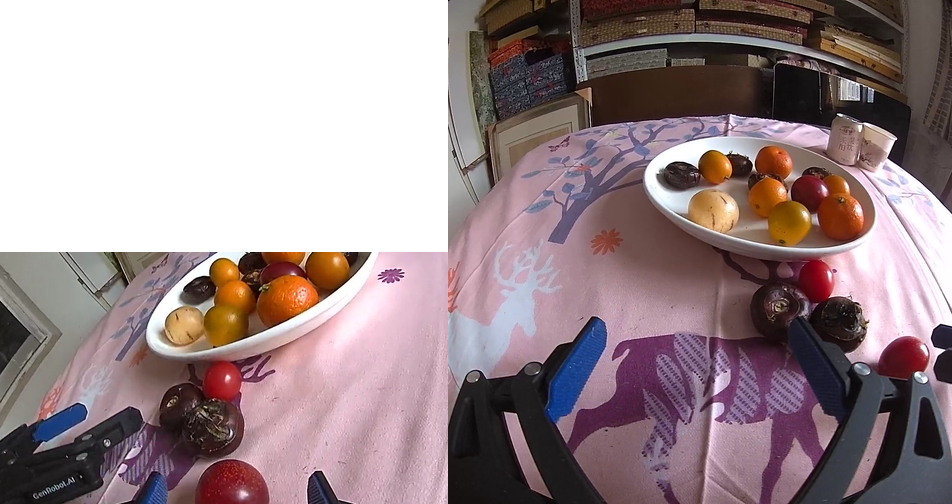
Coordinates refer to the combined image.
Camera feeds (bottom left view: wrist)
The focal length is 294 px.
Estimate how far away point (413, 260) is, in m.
0.212
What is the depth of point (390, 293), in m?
0.203
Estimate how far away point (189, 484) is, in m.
0.191
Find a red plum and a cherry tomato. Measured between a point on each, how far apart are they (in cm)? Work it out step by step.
Red plum: at (230, 497), depth ≈ 13.1 cm
Cherry tomato: at (221, 379), depth ≈ 20.7 cm
Difference across the image ≈ 6.1 cm
Depth difference = 20.7 − 13.1 = 7.6 cm
Straight-line distance = √(difference across the image² + depth difference²) = √(6.1² + 7.6²) = 9.7 cm
